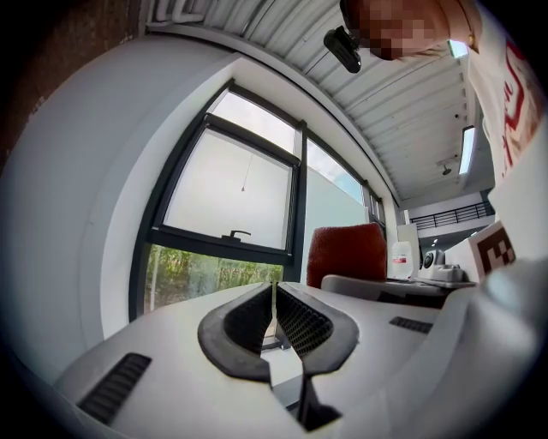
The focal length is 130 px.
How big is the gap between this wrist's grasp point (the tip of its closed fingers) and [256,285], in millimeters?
26

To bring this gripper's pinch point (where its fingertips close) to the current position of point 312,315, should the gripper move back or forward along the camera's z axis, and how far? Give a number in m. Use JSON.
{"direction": "back", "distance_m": 0.045}

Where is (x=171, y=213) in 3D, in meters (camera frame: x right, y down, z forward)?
(-0.564, -0.024, 0.601)

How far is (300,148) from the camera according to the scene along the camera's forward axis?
3.863ft

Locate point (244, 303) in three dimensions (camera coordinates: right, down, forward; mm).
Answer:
(-19, 54, 71)

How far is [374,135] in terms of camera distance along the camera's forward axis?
1.565 m

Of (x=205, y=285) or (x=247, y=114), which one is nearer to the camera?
(x=205, y=285)

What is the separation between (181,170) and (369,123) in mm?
2374

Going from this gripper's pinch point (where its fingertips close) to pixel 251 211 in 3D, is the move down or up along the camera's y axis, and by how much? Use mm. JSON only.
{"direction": "up", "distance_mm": 95}

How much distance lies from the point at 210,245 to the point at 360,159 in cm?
238.6

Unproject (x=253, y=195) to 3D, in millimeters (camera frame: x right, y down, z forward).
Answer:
(-153, -152, 900)

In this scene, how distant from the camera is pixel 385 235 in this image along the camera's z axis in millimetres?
2350

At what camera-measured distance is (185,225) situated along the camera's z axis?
63.1 centimetres

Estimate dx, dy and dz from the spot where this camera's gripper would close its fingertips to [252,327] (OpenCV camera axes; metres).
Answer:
(-0.024, 0.023, -0.037)

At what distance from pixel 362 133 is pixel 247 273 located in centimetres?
240.6

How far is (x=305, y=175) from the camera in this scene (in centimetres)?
109.8

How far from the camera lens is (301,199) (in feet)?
3.310

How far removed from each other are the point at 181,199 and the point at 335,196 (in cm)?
156.0

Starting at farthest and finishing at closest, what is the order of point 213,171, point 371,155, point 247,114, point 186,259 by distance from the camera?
point 371,155
point 247,114
point 213,171
point 186,259

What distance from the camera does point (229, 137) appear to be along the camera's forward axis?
84.7 centimetres

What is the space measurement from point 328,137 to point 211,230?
1829 millimetres

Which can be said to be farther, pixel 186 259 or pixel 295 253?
pixel 295 253

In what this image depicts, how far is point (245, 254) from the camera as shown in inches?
28.64

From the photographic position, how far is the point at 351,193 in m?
1.921

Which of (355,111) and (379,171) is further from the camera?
(379,171)

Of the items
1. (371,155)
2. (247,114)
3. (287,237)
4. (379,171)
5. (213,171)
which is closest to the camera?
(213,171)

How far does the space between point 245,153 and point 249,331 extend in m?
1.057
